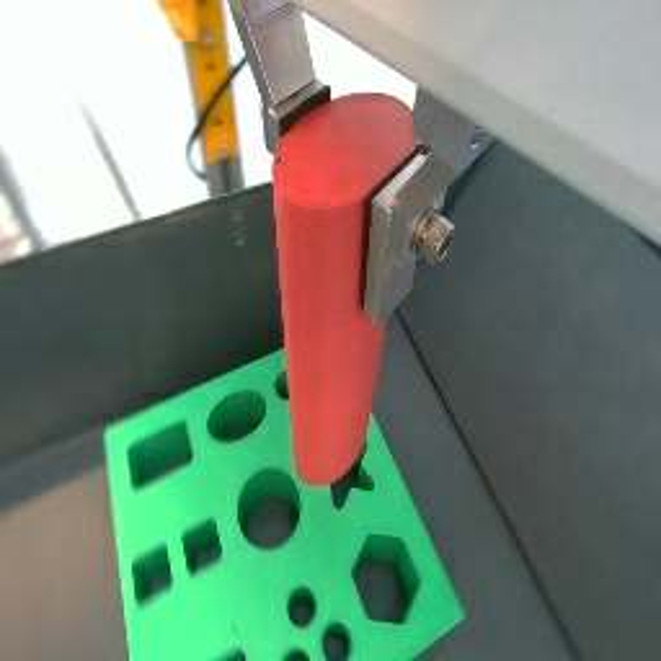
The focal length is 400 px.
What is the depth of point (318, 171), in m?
0.128
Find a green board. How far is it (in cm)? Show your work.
Location: (210, 535)
Opposite edges: (117, 531), (410, 498)
Size in pixels = √((410 - 117)² + (531 - 498)²) = 295 px
Physical size ≈ 23.9 cm
Depth = focal length × physical size / size in pixels = 400 × 23.9 / 295 = 32.4 cm
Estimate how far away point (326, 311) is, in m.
0.147
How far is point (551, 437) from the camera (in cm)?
36.5
